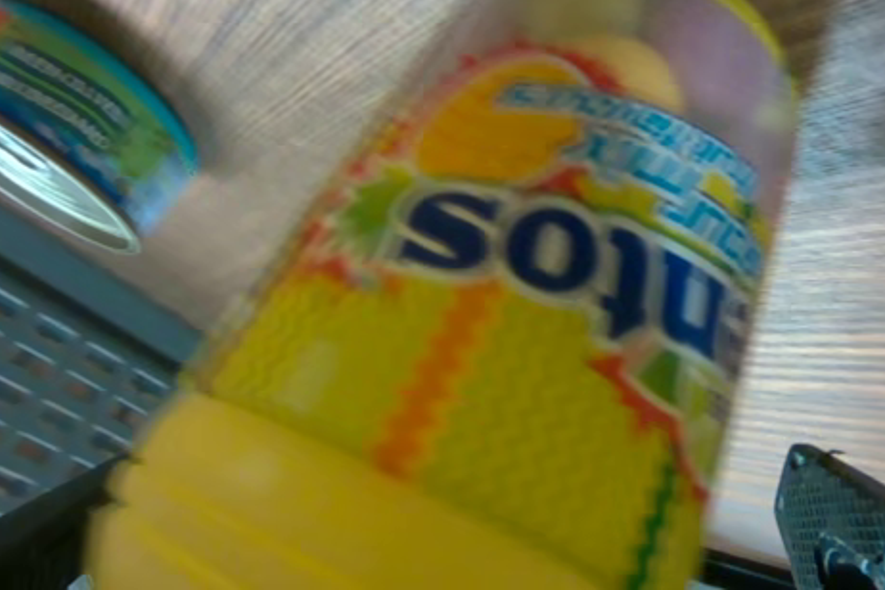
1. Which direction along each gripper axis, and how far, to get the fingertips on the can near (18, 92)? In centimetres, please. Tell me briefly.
11 cm to the left, 4 cm up and 8 cm forward in the hand's frame.
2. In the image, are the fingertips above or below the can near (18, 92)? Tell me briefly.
In the image, the fingertips are below the can near (18, 92).
